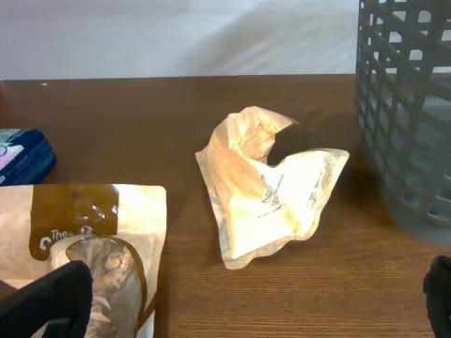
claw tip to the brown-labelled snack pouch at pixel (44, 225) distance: 23.7 centimeters.
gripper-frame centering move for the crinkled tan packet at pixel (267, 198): Left: 0.2 centimeters, then down: 7.0 centimeters.
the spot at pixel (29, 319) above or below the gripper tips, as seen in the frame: Below.
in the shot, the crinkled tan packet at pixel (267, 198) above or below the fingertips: Above.
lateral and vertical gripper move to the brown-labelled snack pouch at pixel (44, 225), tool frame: Left: 18.3 centimeters, then down: 7.7 centimeters.
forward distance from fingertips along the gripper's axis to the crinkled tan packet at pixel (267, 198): 16.2 centimeters.
